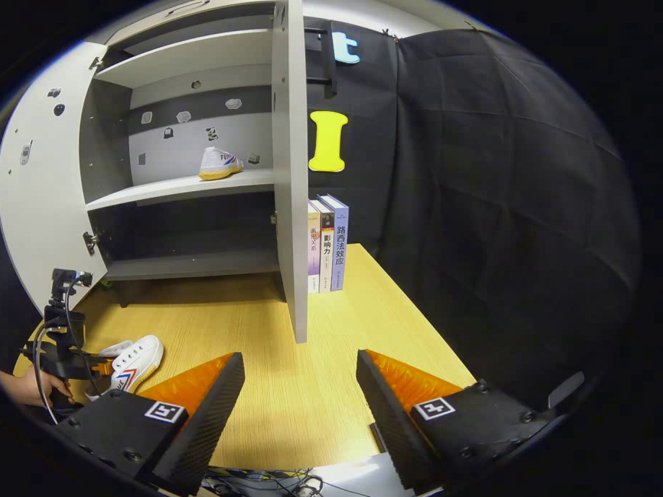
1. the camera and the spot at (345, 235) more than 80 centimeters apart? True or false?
false
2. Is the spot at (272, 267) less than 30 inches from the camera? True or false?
true
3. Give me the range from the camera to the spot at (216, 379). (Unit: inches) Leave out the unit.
4
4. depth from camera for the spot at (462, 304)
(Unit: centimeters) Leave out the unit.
73
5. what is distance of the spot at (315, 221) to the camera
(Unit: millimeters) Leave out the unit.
505
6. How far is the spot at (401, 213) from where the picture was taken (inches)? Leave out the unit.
38
